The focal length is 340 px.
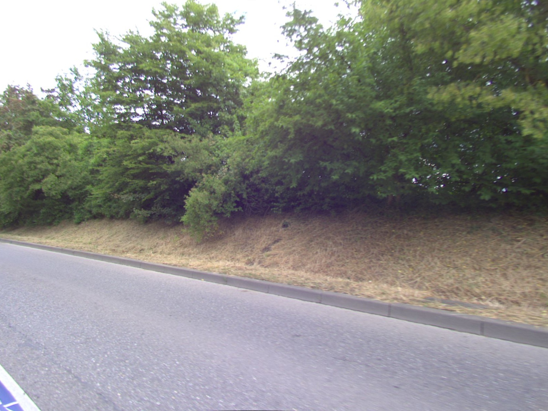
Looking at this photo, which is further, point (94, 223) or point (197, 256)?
point (94, 223)

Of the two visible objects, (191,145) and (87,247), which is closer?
(191,145)

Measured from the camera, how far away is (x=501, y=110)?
6068 millimetres

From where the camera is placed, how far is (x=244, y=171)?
950 centimetres

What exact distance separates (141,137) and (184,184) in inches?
103

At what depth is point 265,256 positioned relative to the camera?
26.4 ft

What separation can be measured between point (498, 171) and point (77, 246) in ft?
41.8

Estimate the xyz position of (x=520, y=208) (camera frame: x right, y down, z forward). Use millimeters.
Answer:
(4639, 59, 6740)

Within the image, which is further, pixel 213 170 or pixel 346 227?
pixel 213 170

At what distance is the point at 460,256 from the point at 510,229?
1.08 meters

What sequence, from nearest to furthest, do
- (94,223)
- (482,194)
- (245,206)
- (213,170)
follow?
(482,194), (213,170), (245,206), (94,223)

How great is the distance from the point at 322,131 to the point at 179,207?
7.25m

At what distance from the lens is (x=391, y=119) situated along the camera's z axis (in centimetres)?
638

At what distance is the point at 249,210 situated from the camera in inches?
426

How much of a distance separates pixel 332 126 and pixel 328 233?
9.78 feet

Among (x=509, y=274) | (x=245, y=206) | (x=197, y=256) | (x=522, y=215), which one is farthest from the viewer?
(x=245, y=206)

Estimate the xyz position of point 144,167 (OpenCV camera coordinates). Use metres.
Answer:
(-4.32, -1.21, 11.09)

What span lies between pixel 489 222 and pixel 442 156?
1.62 meters

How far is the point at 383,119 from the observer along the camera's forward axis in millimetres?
6190

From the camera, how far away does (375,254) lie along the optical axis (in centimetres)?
692

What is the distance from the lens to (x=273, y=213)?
10197 millimetres

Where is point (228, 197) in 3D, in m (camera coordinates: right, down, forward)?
(-1.34, -0.22, 9.92)

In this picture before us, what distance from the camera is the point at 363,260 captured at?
6893mm
